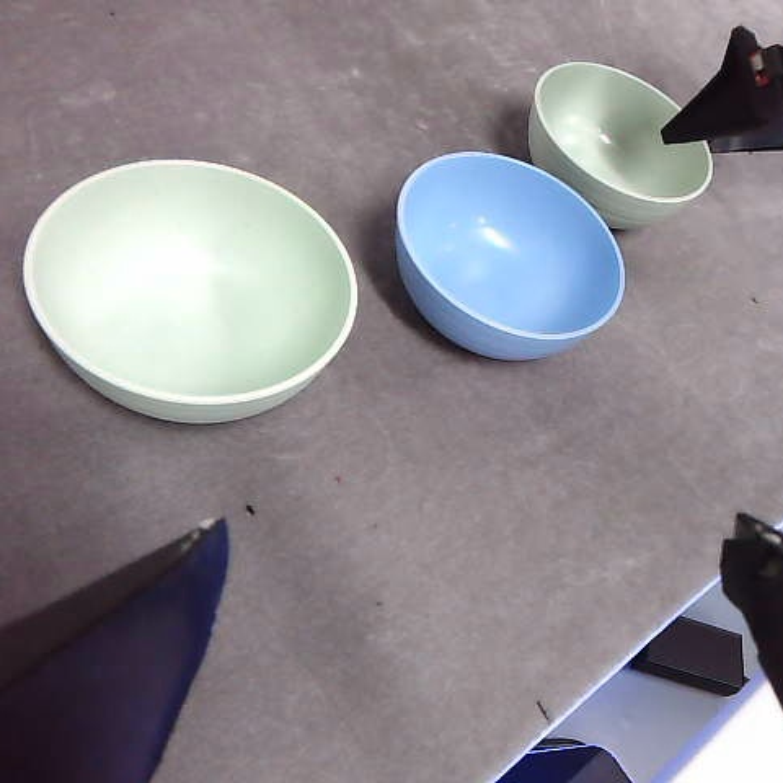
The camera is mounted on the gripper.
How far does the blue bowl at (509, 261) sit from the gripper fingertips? 36.0 cm
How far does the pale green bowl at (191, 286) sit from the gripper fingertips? 30.3 cm
